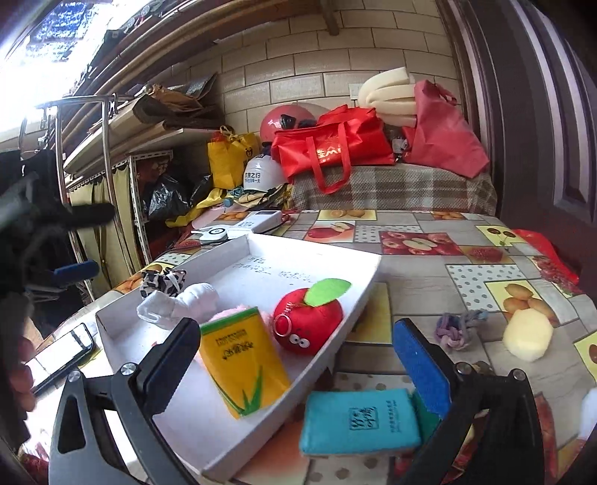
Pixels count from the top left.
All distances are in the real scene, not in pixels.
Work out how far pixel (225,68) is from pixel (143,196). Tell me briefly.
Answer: Estimated: 83.4cm.
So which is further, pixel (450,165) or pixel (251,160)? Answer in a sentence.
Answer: Pixel (251,160) is the more distant one.
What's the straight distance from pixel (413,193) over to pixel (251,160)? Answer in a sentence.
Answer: The distance is about 65.9cm.
